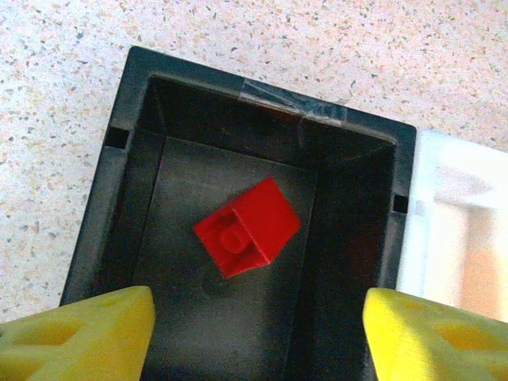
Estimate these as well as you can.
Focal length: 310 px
Q1. pointing at the black bin at (119,182): required horizontal and vertical move
A1. 1.9 inches left and 1.1 inches up, roughly.

Q2. How far ahead of the fingertips is the black bin at (119,182), measured along the gripper's pointing direction?
A2. Around 1.0 inches to go.

